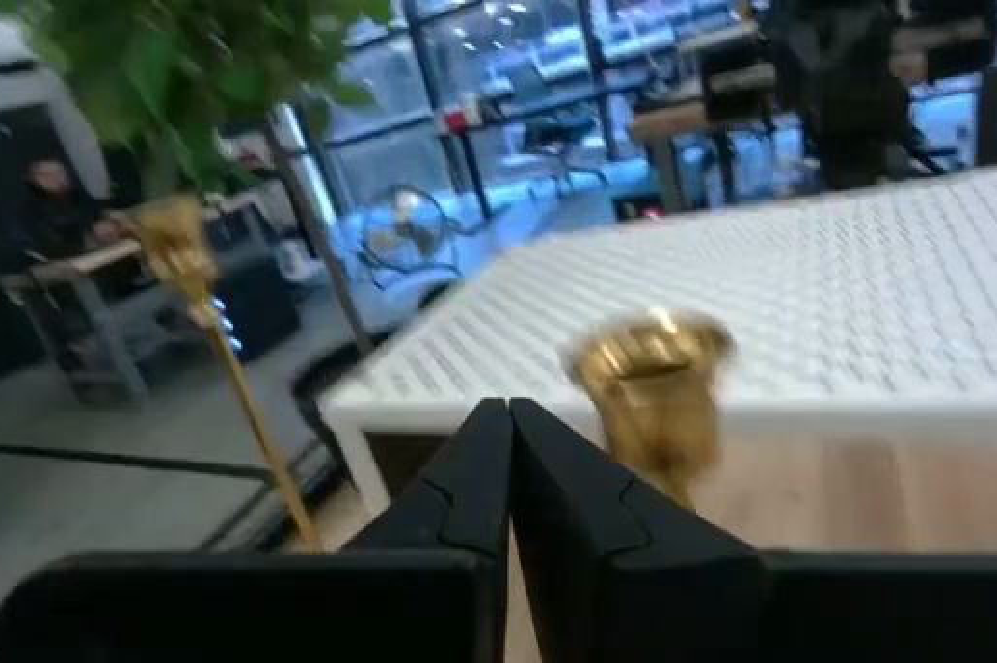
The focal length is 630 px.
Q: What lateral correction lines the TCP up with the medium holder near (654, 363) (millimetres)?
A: right: 32
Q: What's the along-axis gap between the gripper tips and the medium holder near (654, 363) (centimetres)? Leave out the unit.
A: 2.3
